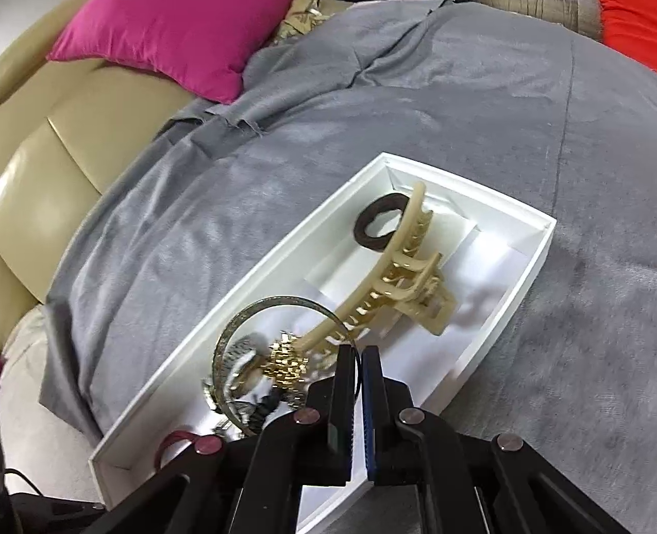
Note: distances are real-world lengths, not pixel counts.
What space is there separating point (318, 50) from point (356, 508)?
551mm

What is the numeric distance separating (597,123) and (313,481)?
453 mm

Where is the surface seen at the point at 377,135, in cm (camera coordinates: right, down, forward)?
(5.0, -13.7, 30.8)

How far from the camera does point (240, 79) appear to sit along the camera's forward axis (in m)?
0.41

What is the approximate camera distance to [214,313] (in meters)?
0.19

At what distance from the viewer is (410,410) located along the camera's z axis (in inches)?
3.24

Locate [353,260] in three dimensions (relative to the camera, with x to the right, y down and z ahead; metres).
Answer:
(0.018, -0.004, 0.220)

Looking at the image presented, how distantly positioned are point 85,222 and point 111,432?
352 millimetres

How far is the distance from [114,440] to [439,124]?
41.9cm

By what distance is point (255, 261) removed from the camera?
0.849 ft

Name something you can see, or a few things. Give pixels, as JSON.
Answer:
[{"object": "pink cushion", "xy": [178, 15]}, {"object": "glittery bangle", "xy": [270, 310]}]

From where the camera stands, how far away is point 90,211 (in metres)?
0.38

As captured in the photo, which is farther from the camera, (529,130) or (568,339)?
(529,130)

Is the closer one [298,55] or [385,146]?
[385,146]

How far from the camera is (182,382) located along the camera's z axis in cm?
19.2

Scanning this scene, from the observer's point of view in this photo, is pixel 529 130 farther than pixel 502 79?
No

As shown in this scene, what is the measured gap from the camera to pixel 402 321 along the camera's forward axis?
18.4cm

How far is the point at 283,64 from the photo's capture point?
42.3 centimetres
